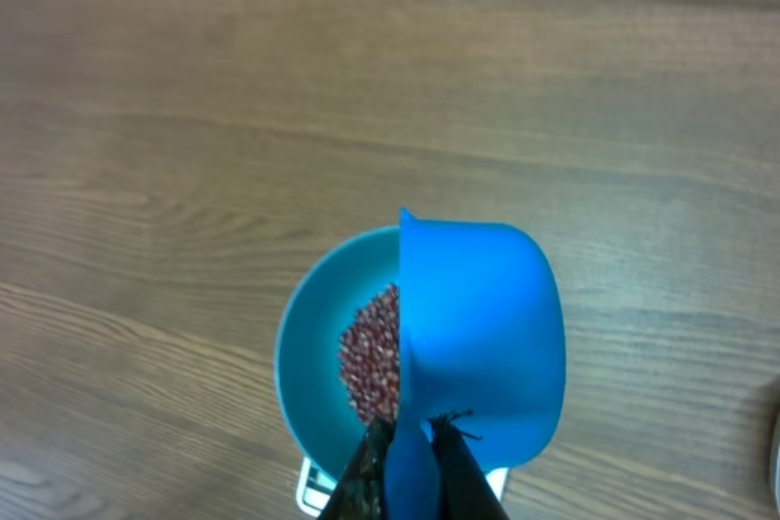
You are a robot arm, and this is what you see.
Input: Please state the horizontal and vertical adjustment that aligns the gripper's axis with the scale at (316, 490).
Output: left: 8.8 centimetres and down: 24.5 centimetres
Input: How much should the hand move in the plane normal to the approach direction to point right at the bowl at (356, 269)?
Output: left: 5.1 centimetres and down: 7.3 centimetres
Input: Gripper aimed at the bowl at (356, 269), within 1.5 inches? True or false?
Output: false
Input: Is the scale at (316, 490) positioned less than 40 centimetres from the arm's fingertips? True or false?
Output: true
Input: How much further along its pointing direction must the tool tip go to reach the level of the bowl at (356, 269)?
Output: 24.1 centimetres
